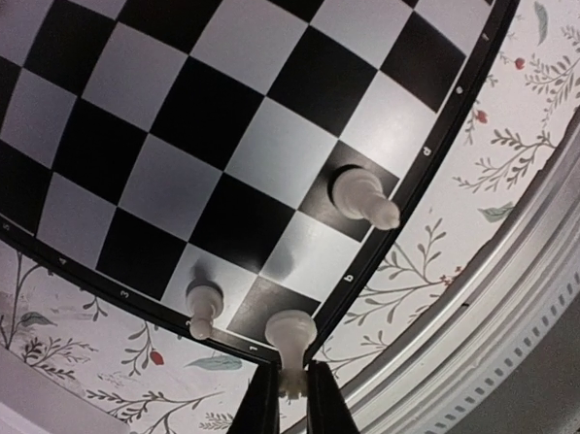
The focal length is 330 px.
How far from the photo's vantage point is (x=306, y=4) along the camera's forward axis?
10.3 centimetres

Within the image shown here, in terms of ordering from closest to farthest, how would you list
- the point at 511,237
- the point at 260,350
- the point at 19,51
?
the point at 19,51 < the point at 260,350 < the point at 511,237

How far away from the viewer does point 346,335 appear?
0.564 ft

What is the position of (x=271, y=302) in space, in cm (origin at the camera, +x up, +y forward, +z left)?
(-3.7, 13.9, 0.8)

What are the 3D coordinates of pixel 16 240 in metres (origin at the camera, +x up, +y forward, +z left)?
(-0.011, 0.114, 0.123)

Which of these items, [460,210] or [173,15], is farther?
[460,210]

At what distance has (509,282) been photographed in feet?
0.597

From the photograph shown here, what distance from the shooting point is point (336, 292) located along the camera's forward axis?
5.61 inches

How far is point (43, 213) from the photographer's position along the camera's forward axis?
0.369ft

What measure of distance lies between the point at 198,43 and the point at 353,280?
0.374ft

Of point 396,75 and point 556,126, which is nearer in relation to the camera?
point 396,75

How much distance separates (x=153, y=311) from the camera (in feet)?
0.438

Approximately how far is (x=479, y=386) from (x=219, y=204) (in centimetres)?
24.3

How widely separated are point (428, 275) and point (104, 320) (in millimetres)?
175

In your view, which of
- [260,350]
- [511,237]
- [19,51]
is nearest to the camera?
[19,51]

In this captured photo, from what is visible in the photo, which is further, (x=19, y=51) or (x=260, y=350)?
(x=260, y=350)

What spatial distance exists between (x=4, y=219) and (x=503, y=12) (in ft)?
0.816

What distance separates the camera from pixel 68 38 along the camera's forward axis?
3.67 inches

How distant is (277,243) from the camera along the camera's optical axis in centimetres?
13.1

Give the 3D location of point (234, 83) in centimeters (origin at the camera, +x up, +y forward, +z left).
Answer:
(4.7, 11.0, 2.0)

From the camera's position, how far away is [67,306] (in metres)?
0.144

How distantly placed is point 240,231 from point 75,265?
2.97 inches

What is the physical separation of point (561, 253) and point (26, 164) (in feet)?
1.041
